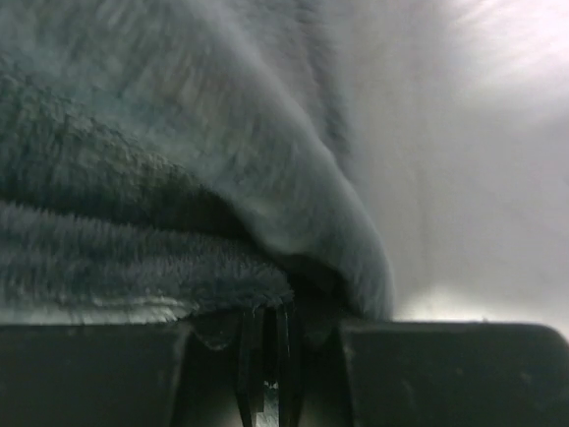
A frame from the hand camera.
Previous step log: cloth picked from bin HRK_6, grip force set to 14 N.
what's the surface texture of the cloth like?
It looks soft and fuzzy, with a short pile like towelling or fleece.
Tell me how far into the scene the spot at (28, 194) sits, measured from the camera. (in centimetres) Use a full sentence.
In this image, the depth of the spot at (28, 194) is roughly 9.0 cm.
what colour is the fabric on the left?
It's a dark grey with a slight blue-green tint.
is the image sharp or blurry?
It's blurry, with much of the view soft and out of focus.
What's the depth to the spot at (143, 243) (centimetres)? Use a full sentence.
Looking through the camera, the spot at (143, 243) is about 9.6 cm away.
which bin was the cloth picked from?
The cloth was picked from bin HRK_6.
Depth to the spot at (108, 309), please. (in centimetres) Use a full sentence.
The estimated depth of the spot at (108, 309) from the camera is 9.4 cm.
